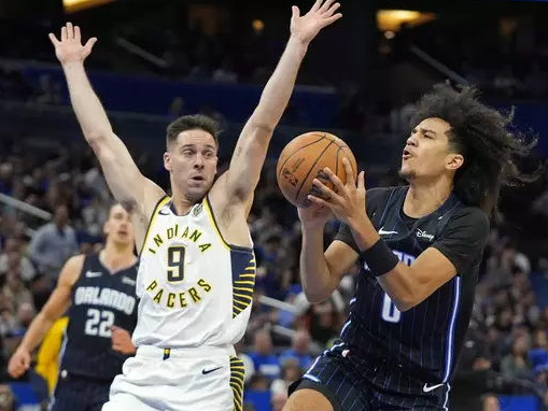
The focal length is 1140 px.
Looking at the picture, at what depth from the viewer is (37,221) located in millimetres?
15262

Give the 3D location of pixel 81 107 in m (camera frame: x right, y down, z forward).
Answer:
(-0.99, -0.51, 5.87)

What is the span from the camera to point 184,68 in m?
20.8

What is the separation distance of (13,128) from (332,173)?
45.2ft

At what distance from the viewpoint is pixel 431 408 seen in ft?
17.1

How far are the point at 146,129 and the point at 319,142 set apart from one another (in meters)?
13.7

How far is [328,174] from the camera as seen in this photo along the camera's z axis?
4693mm

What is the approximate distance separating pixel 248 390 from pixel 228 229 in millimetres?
5959

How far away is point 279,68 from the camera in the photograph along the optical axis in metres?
5.33

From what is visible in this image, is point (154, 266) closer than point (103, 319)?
Yes

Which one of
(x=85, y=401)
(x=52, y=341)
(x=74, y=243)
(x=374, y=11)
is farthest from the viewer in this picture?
(x=374, y=11)

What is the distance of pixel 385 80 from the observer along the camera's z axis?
2229 centimetres

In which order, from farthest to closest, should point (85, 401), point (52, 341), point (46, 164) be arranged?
point (46, 164) → point (52, 341) → point (85, 401)

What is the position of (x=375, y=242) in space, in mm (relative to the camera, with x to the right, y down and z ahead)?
(420, 154, 4741)

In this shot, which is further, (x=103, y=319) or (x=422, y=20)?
(x=422, y=20)

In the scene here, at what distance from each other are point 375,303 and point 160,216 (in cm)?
114

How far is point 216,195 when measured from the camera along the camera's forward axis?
555 centimetres

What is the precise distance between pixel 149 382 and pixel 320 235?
1.05 meters

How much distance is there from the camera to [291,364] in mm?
11276

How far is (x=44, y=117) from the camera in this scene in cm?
1796

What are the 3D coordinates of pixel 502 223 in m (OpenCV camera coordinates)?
(3.71, 0.29, 18.55)

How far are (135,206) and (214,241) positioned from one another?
0.58 m

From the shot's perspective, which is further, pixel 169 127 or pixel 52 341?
pixel 52 341
